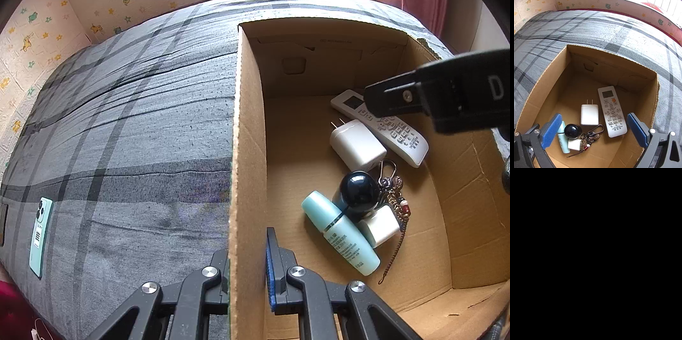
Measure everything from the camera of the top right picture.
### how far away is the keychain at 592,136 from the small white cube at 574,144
about 1.9 inches

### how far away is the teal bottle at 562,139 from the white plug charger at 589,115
about 3.6 inches

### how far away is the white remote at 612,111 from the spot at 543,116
about 6.9 inches

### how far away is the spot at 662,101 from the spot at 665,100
about 0.8 inches

